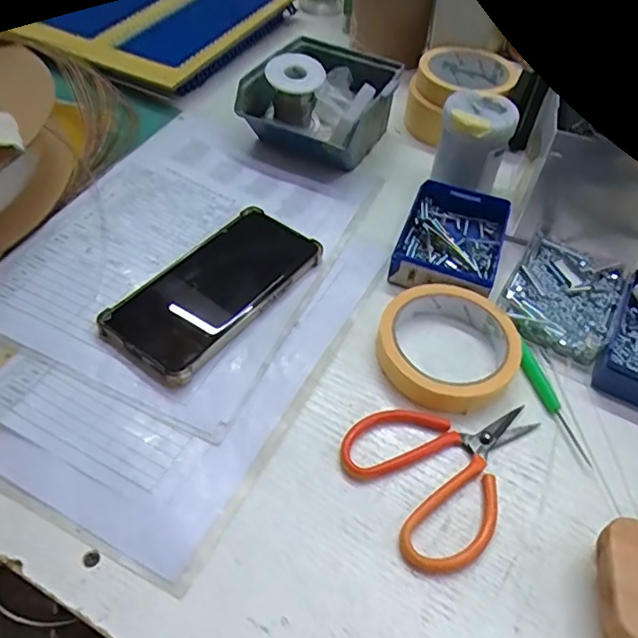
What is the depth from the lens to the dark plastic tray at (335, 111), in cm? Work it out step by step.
Opposite edges: (239, 80), (388, 122)
Actual span parallel to the image plane: about 14.7 cm
Apparent span = sqrt((388 - 239)^2 + (122 - 80)^2) = 155 px
Focal length: about 570 px
Depth = focal length * actual span / apparent span = 570 * 14.7 / 155 = 54.1 cm
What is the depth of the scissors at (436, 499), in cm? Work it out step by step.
Opposite edges: (348, 429), (535, 429)
Actual span parallel to the image plane: about 11.4 cm
Apparent span = 535 - 348 = 187 px
Depth = focal length * actual span / apparent span = 570 * 11.4 / 187 = 34.7 cm
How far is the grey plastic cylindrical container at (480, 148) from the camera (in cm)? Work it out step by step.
Opposite edges: (486, 93), (462, 188)
Actual span parallel to the image plane: about 8.6 cm
Apparent span = sqrt((486 - 462)^2 + (188 - 93)^2) = 98 px
Depth = focal length * actual span / apparent span = 570 * 8.6 / 98 = 50.0 cm
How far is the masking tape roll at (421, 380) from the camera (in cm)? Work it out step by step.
Opposite edges: (375, 348), (521, 348)
Actual span parallel to the image plane: about 10.0 cm
Apparent span = 521 - 375 = 146 px
Depth = focal length * actual span / apparent span = 570 * 10.0 / 146 = 39.0 cm
